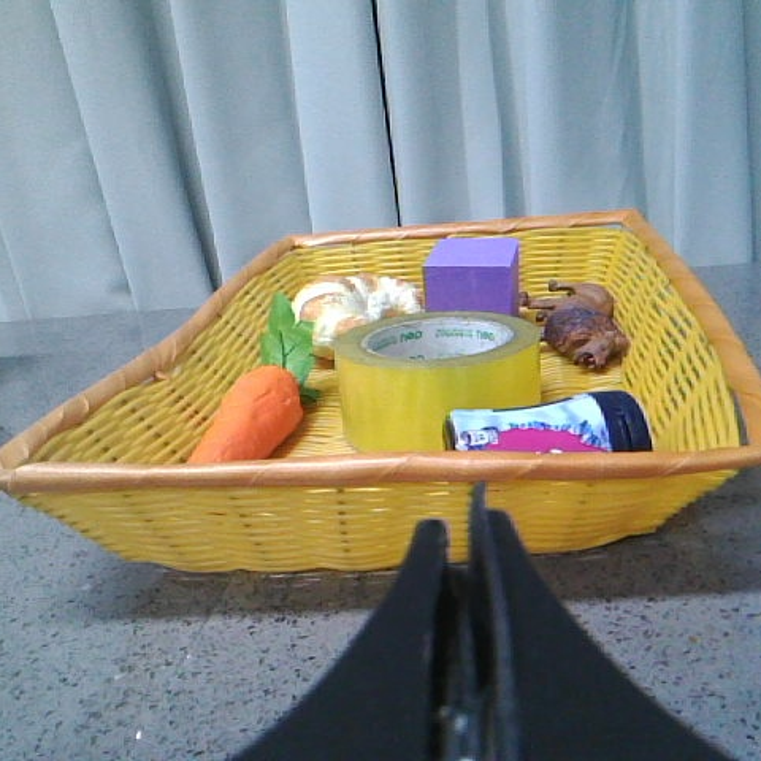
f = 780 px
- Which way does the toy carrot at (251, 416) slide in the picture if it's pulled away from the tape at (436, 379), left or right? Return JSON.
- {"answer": "left"}
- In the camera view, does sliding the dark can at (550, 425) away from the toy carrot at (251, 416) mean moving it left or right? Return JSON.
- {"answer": "right"}
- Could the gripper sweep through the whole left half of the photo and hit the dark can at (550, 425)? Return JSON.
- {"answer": "no"}
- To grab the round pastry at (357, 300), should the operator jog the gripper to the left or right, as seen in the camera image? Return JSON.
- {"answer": "left"}
